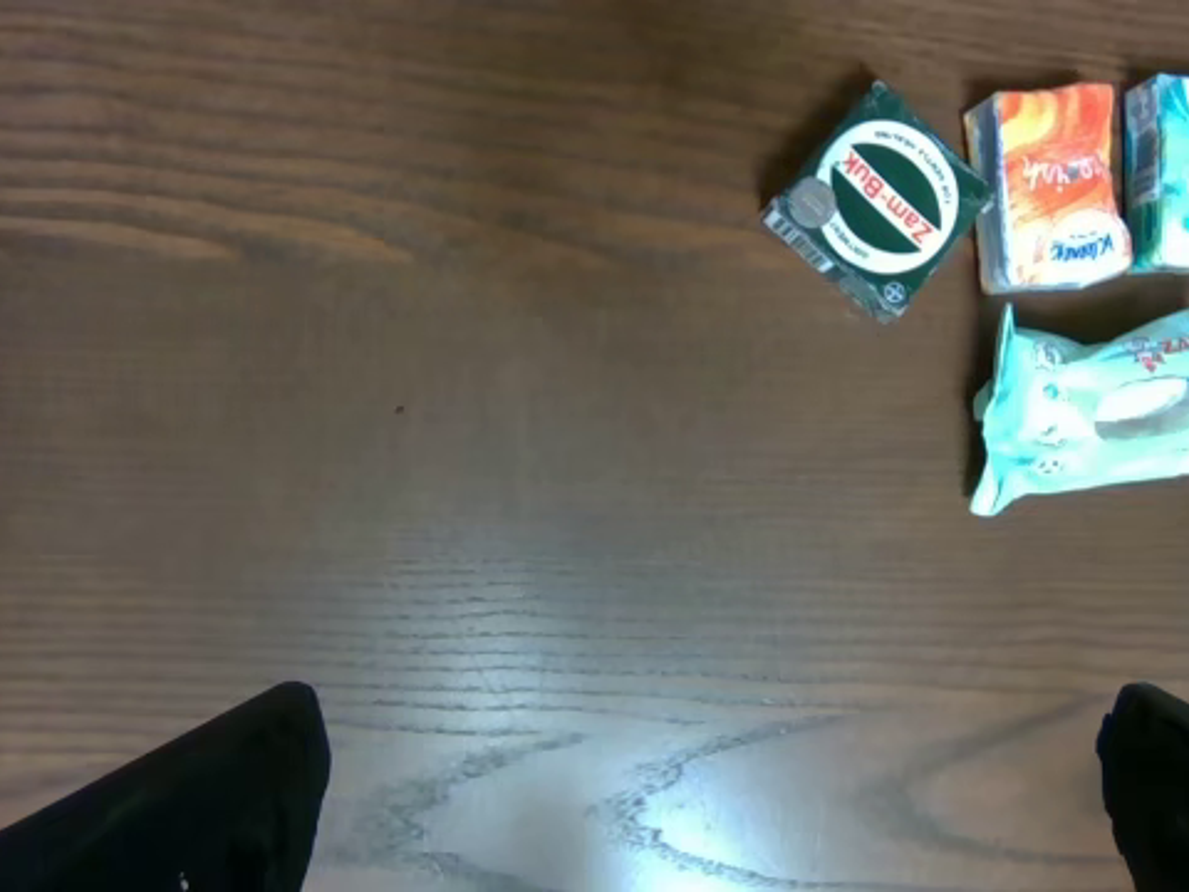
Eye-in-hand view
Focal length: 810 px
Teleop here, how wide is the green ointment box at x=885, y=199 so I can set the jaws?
Something like 5.9 centimeters.
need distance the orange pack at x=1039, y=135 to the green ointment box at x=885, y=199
Roughly 6.3 centimeters.
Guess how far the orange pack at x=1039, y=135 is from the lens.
It's about 29.7 centimeters away.
